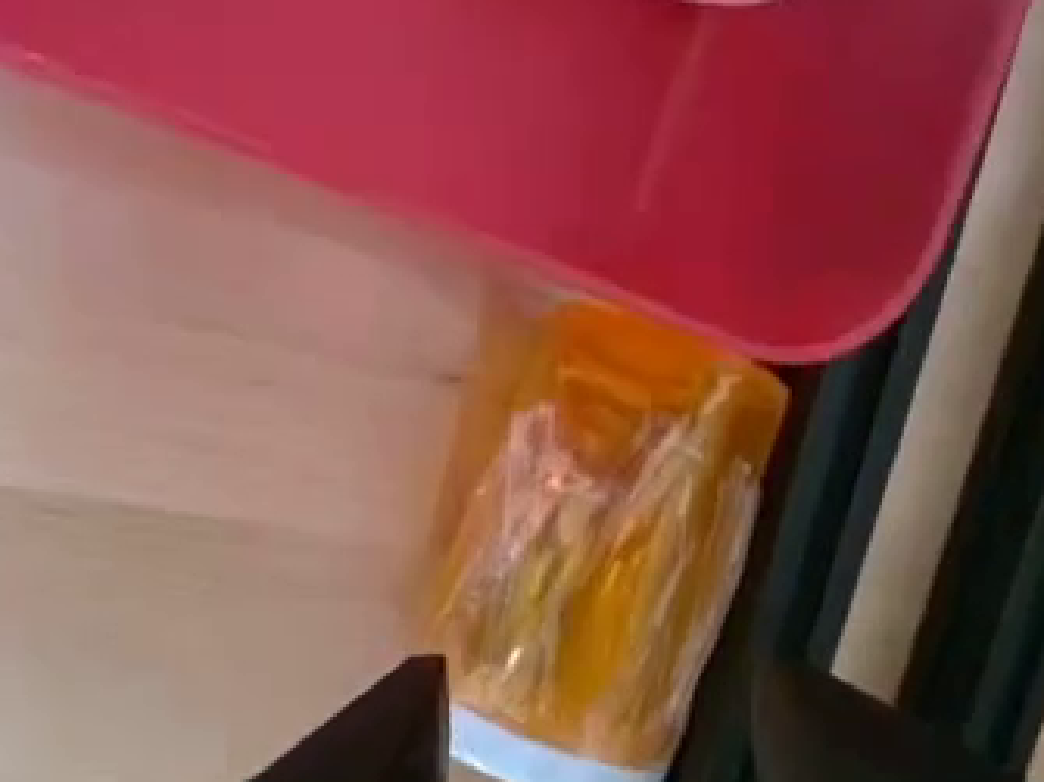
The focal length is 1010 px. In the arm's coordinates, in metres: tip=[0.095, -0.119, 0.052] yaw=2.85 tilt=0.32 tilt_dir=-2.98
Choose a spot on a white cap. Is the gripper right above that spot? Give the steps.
White cap: at (550, 774)
Where the gripper would land: (492, 579)
Offset right in the image ≈ 0.007 m
Offset up in the image ≈ -0.031 m
Image right, in the arm's axes = (cos(yaw), sin(yaw)) = (cos(2.85), sin(2.85)) = (-0.958, 0.287)
Image up, in the arm's axes = (-sin(yaw), cos(yaw)) = (-0.287, -0.958)
Move = offset right * image right + offset up * image up = 0.007 * (-0.958, 0.287) + (-0.031) * (-0.287, -0.958) = (0.002, 0.032) m
Goal = tip + move = (0.095, -0.119) + (0.002, 0.032) = (0.097, -0.087) m
Distance to move = sqrt(0.002^2 + 0.032^2) = 0.032 m
Lined up (within 0.02 m)? 0.032 >= 0.02, so no
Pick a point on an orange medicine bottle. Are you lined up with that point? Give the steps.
Orange medicine bottle: at (596, 559)
Where the gripper would land: (492, 579)
Offset right in the image ≈ 0.016 m
Offset up in the image ≈ 0.004 m
Image right, in the arm's axes = (cos(yaw), sin(yaw)) = (cos(2.85), sin(2.85)) = (-0.958, 0.287)
Image up, in the arm's axes = (-sin(yaw), cos(yaw)) = (-0.287, -0.958)
Move = offset right * image right + offset up * image up = 0.016 * (-0.958, 0.287) + 0.004 * (-0.287, -0.958) = (-0.016, 0.001) m
Goal = tip + move = (0.095, -0.119) + (-0.016, 0.001) = (0.079, -0.118) m
Distance to move = sqrt((-0.016)^2 + 0.001^2) = 0.016 m
Lined up (within 0.02 m)? 0.016 < 0.02, so yes
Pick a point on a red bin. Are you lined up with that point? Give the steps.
Red bin: at (556, 116)
Where the gripper would land: (492, 579)
Offset right in the image ≈ 0.014 m
Offset up in the image ≈ 0.071 m
Image right, in the arm's axes = (cos(yaw), sin(yaw)) = (cos(2.85), sin(2.85)) = (-0.958, 0.287)
Image up, in the arm's axes = (-sin(yaw), cos(yaw)) = (-0.287, -0.958)
Move = offset right * image right + offset up * image up = 0.014 * (-0.958, 0.287) + 0.071 * (-0.287, -0.958) = (-0.034, -0.064) m
Goal = tip + move = (0.095, -0.119) + (-0.034, -0.064) = (0.061, -0.183) m
Distance to move = sqrt((-0.034)^2 + (-0.064)^2) = 0.072 m
Lined up (within 0.02 m)? 0.072 >= 0.02, so no
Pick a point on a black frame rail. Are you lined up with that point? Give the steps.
Black frame rail: at (1023, 443)
Where the gripper would land: (492, 579)
Offset right in the image ≈ 0.107 m
Offset up in the image ≈ 0.017 m
Image right, in the arm's axes = (cos(yaw), sin(yaw)) = (cos(2.85), sin(2.85)) = (-0.958, 0.287)
Image up, in the arm's axes = (-sin(yaw), cos(yaw)) = (-0.287, -0.958)
Move = offset right * image right + offset up * image up = 0.107 * (-0.958, 0.287) + 0.017 * (-0.287, -0.958) = (-0.107, 0.014) m
Goal = tip + move = (0.095, -0.119) + (-0.107, 0.014) = (-0.012, -0.105) m
Distance to move = sqrt((-0.107)^2 + 0.014^2) = 0.108 m
Lined up (within 0.02 m)? 0.108 >= 0.02, so no
